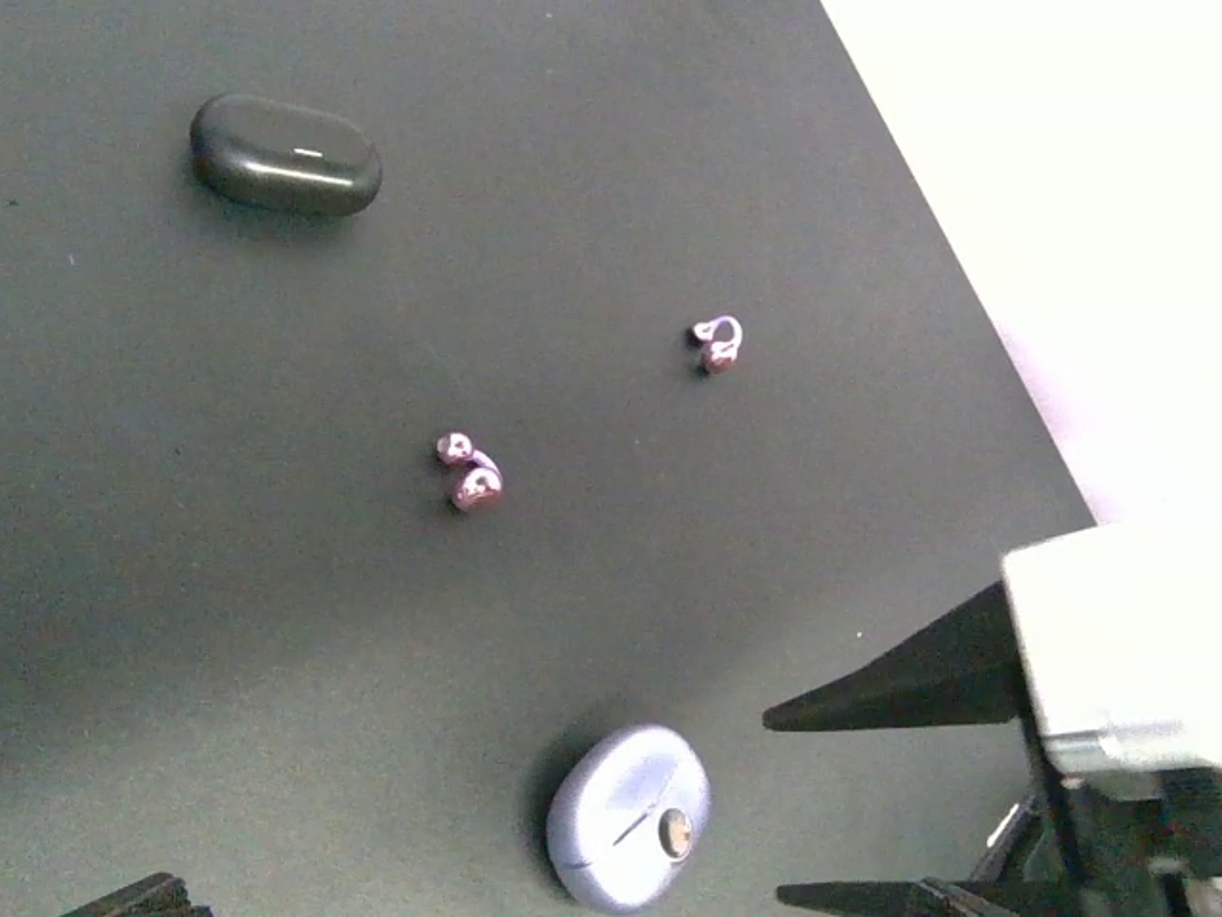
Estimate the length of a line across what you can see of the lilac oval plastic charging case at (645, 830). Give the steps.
Real size: about 4.6 cm
Endpoints: (571, 774), (686, 862)
Size in pixels = sqrt((686 - 571)^2 + (862 - 774)^2) = 145 px
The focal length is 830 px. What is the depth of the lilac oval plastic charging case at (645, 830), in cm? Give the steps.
Depth = focal length * real size / size in pixels = 830 * 4.6 / 145 = 26.3 cm
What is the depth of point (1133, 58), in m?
0.624
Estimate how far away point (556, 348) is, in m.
0.353
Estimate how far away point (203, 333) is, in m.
0.258
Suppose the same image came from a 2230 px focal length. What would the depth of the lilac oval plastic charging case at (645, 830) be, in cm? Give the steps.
Depth = focal length * real size / size in pixels = 2230 * 4.6 / 145 = 70.7 cm
